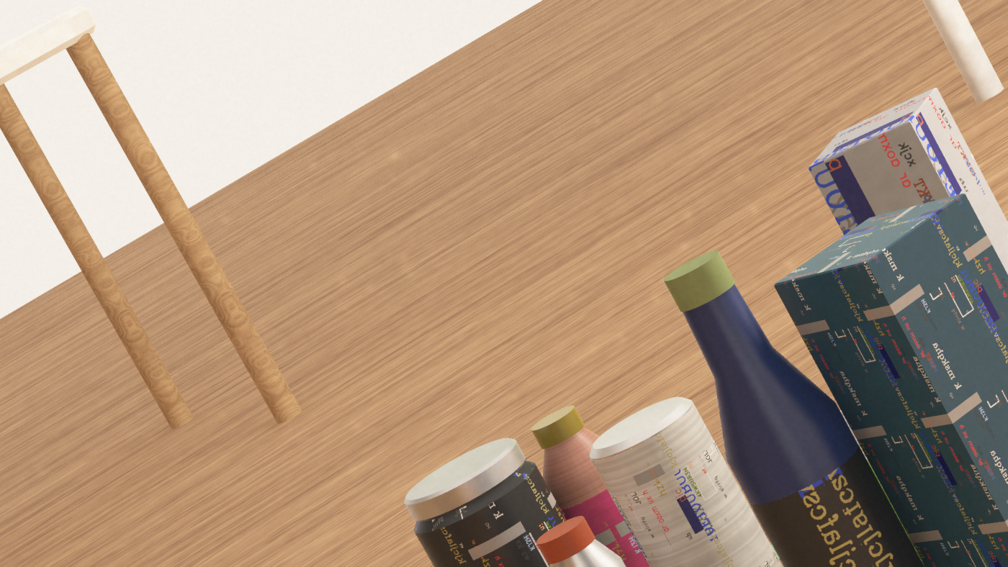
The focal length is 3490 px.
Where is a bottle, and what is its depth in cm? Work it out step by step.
Position in the image: (786, 437)
Endpoints: (726, 457), (832, 400)
Size in the image = √((832 - 726)² + (457 - 400)²) = 120 px
Actual size ≈ 5.8 cm
Depth = focal length · actual size / size in the image = 3490 · 5.8 / 120 = 168.7 cm
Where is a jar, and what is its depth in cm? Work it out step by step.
Position in the image: (484, 509)
Endpoints: (427, 554), (547, 487)
Size in the image = √((547 - 427)² + (554 - 487)²) = 137 px
Actual size ≈ 8.1 cm
Depth = focal length · actual size / size in the image = 3490 · 8.1 / 137 = 206.3 cm
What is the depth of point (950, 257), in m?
1.652
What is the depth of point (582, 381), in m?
2.875
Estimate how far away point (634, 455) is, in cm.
194.1
